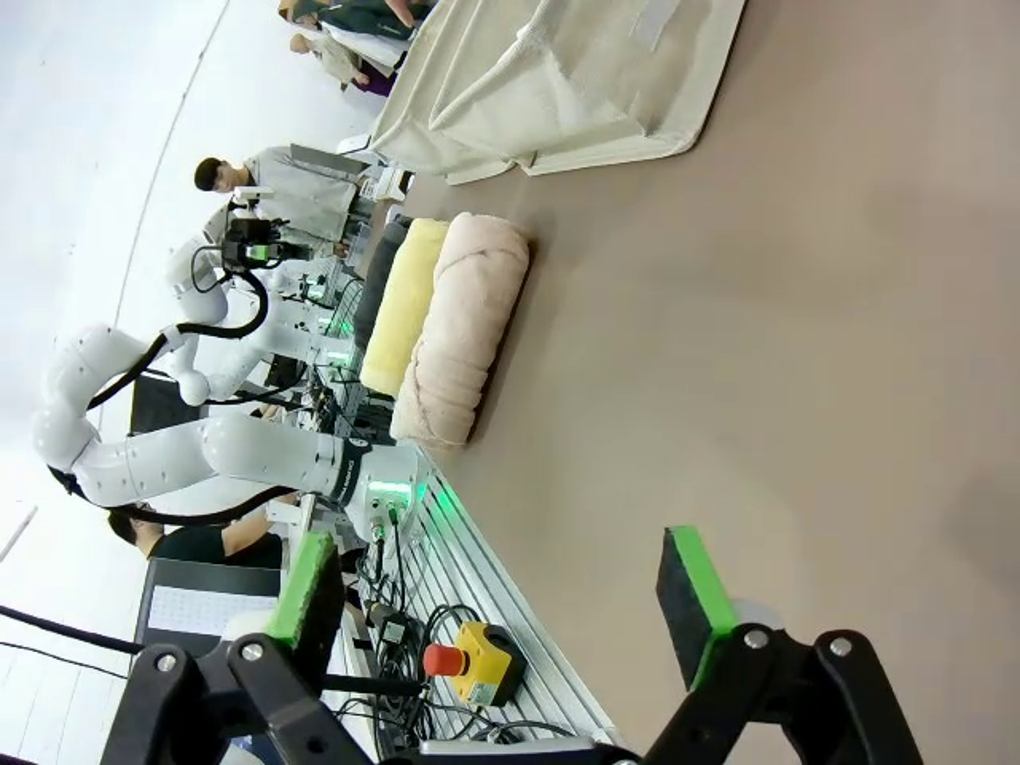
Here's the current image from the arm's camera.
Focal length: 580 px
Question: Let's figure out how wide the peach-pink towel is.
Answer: 7.1 centimetres.

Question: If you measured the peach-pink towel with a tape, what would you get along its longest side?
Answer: 21.3 centimetres.

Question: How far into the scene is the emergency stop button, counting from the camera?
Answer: 60.1 centimetres.

